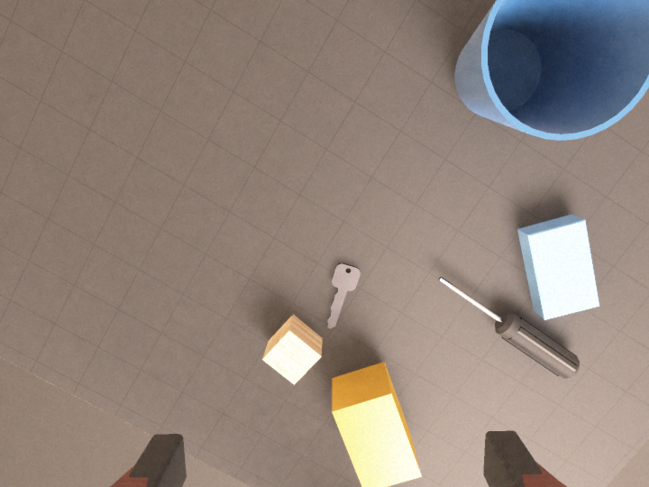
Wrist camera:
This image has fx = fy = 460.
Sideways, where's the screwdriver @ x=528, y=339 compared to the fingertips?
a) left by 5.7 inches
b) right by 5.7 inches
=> b)
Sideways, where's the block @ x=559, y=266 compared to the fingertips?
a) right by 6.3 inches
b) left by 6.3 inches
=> a)
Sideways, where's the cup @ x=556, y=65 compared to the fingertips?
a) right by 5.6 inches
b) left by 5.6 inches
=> a)
